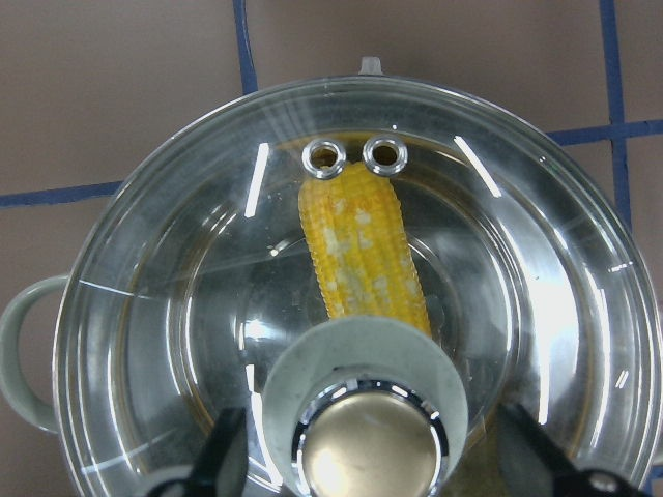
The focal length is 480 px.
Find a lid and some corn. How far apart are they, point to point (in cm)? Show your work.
Lid: pixel (194, 285), depth: about 25.0 cm
Corn: pixel (348, 211), depth: about 22.3 cm
Offset in the image plane: about 8.8 cm
Depth offset = 25.0 - 22.3 = 2.7 cm
Straight-line distance = sqrt(offset in the image plane^2 + depth offset^2) = sqrt(8.8^2 + 2.7^2) = 9.2 cm
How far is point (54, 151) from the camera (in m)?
0.321
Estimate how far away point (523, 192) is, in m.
0.210
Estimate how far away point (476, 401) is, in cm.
26.9
